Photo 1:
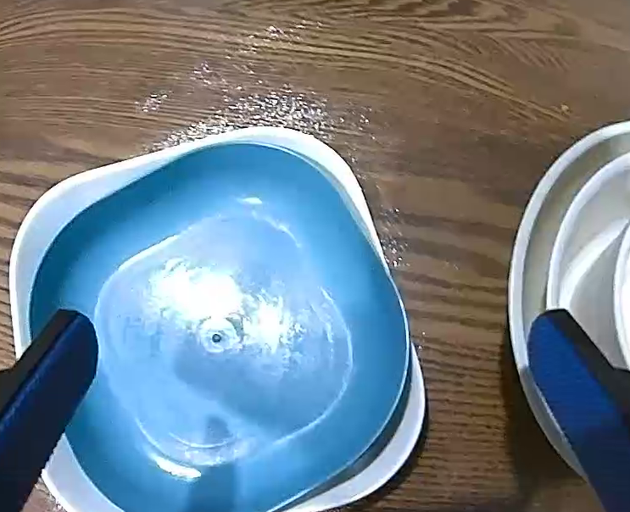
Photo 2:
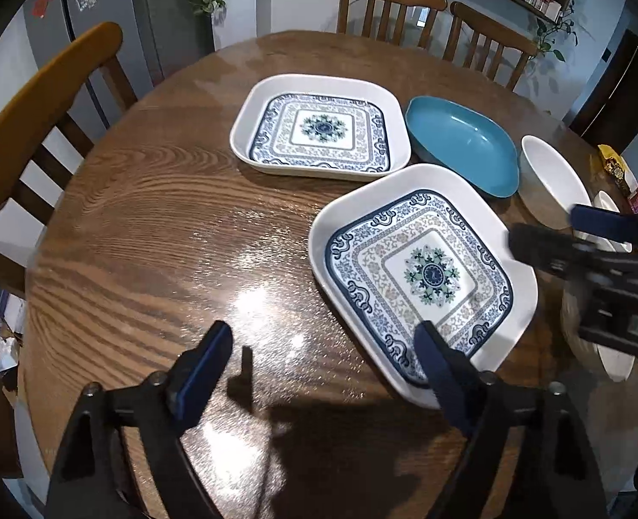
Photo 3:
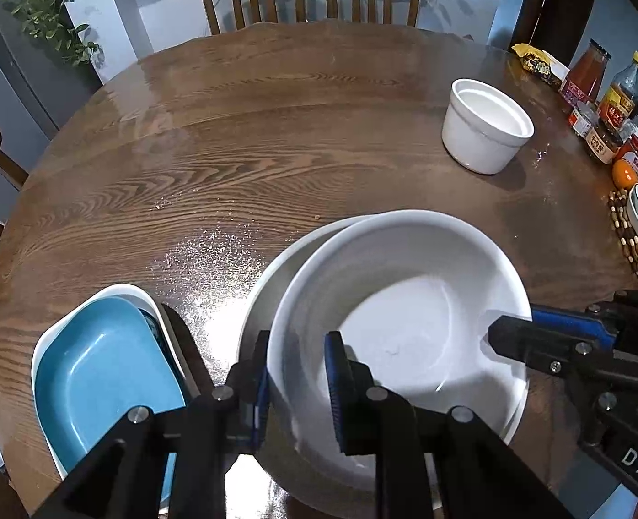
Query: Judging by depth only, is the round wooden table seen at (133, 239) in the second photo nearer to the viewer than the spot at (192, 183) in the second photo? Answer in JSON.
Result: {"value": true}
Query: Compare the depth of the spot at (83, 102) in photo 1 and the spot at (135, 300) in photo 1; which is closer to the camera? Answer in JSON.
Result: {"value": "spot at (135, 300) in photo 1"}
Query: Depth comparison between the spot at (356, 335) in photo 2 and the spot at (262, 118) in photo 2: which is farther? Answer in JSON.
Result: {"value": "spot at (262, 118) in photo 2"}
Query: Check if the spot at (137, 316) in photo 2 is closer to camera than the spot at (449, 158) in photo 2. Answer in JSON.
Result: {"value": true}
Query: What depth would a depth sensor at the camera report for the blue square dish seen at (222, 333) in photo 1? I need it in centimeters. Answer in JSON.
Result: {"value_cm": 19.3}
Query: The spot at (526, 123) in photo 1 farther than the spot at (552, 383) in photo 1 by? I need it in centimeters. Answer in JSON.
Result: {"value_cm": 13.2}
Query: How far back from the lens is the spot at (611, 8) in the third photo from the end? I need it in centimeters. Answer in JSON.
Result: {"value_cm": 25.3}
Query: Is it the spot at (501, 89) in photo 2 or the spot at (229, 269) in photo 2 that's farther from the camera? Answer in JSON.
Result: {"value": "spot at (501, 89) in photo 2"}
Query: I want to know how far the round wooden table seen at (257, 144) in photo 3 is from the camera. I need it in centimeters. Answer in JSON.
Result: {"value_cm": 23.6}
